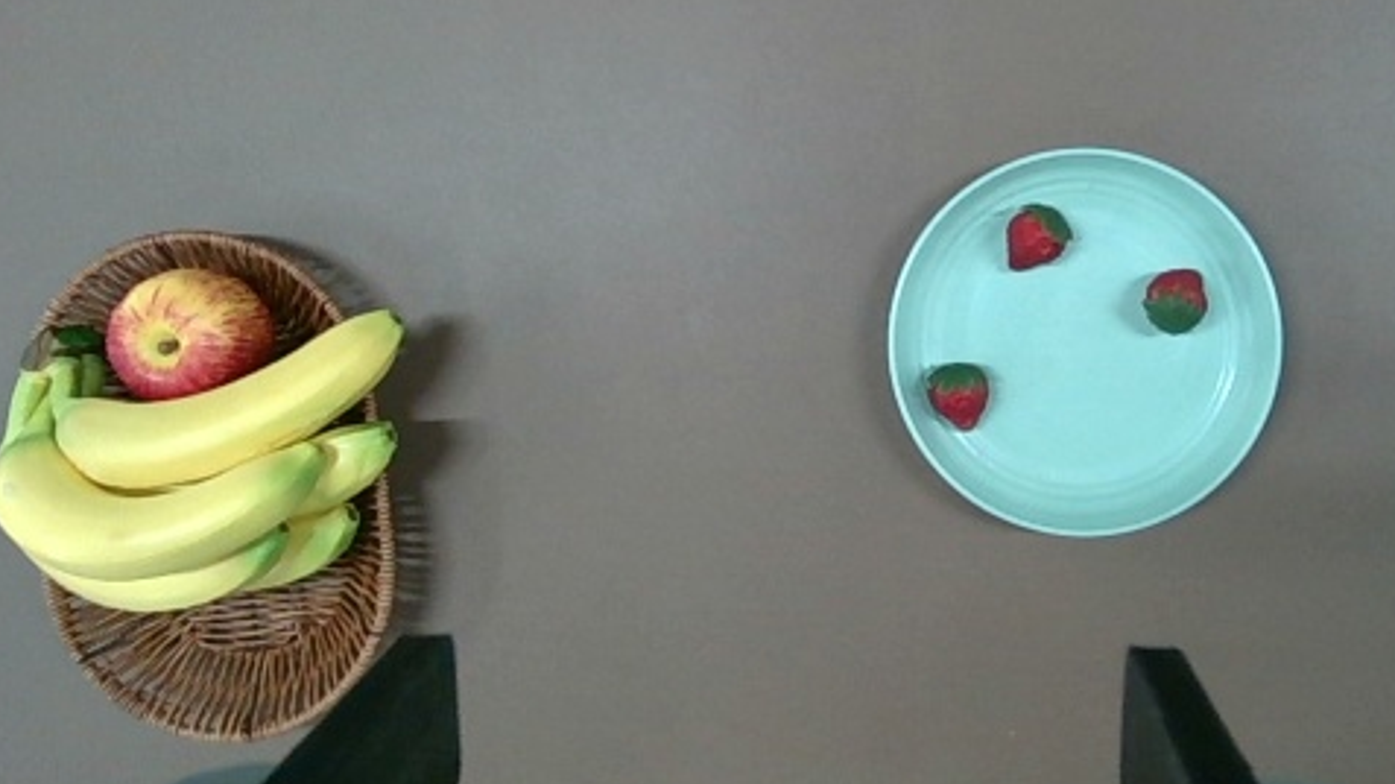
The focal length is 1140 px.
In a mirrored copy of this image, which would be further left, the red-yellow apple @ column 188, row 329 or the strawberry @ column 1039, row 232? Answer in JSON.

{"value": "the strawberry"}

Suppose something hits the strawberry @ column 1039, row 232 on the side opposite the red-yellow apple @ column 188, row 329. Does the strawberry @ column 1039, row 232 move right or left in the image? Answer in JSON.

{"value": "left"}

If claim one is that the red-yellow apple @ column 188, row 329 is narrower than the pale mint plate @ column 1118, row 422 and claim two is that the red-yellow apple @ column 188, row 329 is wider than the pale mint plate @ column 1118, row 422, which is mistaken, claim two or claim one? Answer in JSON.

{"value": "claim two"}

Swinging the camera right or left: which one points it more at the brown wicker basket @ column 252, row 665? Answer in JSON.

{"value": "left"}

